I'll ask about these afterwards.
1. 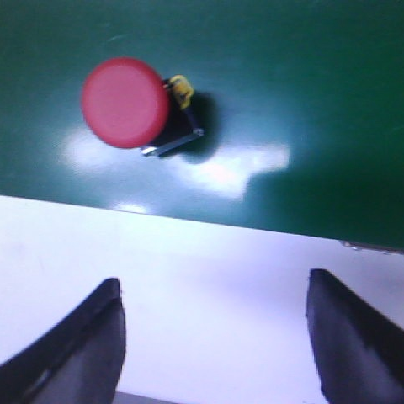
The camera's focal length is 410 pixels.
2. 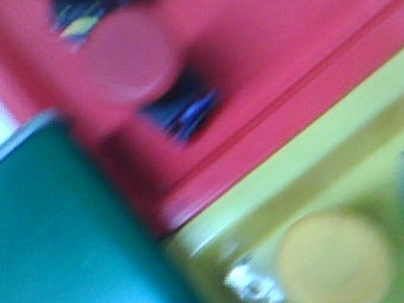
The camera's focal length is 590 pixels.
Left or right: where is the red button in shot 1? left
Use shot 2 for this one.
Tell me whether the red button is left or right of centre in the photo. left
